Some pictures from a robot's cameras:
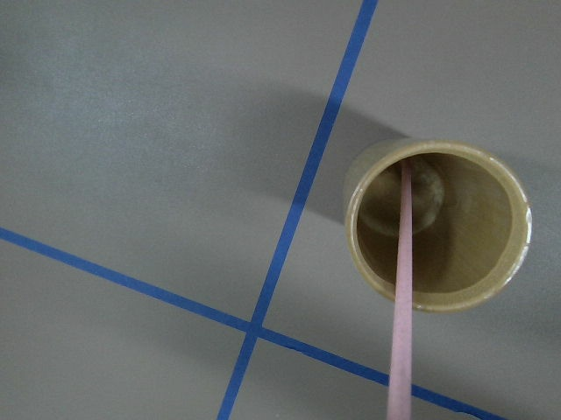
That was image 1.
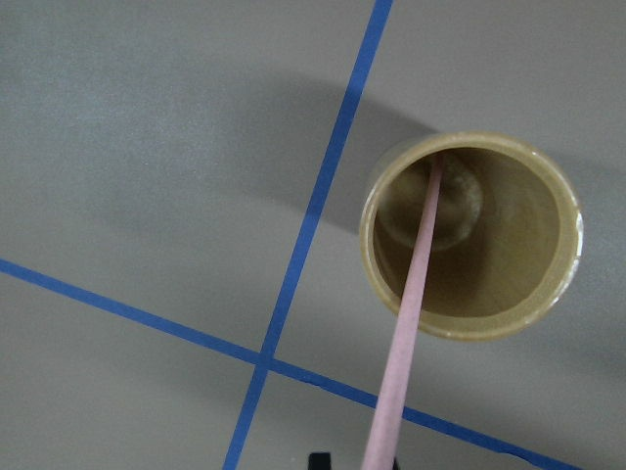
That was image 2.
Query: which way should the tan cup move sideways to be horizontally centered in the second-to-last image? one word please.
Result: Left.
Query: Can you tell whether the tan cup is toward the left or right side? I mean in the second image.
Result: Right.
